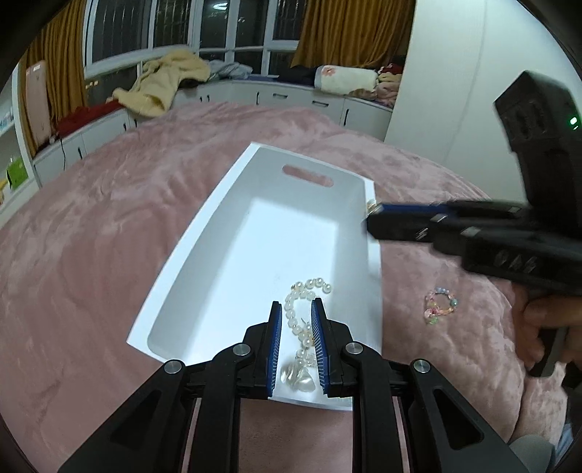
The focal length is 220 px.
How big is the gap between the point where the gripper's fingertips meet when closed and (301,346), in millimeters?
129

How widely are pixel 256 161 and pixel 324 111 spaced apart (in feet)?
4.99

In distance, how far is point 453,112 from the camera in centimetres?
79.5

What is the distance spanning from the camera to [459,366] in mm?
218

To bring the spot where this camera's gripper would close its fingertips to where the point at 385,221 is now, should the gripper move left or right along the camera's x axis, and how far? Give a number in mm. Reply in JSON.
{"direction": "right", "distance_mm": 56}

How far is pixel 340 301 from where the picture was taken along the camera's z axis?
0.843 ft

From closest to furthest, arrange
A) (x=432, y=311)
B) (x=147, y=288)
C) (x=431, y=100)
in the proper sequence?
(x=147, y=288) → (x=432, y=311) → (x=431, y=100)

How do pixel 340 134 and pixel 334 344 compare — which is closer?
pixel 334 344

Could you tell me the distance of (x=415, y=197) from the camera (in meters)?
0.48

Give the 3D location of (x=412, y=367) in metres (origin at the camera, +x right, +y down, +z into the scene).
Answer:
(0.042, 0.041, 0.063)

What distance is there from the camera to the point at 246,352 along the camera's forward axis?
74 millimetres

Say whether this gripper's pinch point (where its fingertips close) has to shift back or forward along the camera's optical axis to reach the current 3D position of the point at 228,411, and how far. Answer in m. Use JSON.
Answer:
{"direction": "back", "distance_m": 0.084}

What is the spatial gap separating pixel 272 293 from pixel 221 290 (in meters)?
0.06

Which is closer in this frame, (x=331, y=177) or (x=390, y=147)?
(x=331, y=177)

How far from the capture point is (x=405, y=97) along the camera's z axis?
0.88 meters

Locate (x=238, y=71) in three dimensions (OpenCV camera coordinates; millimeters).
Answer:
(-500, -1620, 1498)

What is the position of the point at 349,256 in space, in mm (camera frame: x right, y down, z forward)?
(70, 7, 273)

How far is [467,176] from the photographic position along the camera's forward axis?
1016 millimetres

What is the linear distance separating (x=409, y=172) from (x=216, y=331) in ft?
2.05

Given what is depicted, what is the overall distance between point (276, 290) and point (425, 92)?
1.26m

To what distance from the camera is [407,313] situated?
0.27 meters

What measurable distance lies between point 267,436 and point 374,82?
1.75 meters

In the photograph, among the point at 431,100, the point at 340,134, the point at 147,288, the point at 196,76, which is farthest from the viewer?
the point at 196,76

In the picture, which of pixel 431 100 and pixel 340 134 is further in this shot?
pixel 431 100

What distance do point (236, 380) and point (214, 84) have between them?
82.43 inches

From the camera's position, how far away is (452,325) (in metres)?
0.26

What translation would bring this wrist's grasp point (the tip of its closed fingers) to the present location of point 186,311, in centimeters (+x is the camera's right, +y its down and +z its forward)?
(-10.1, 2.2, 5.8)
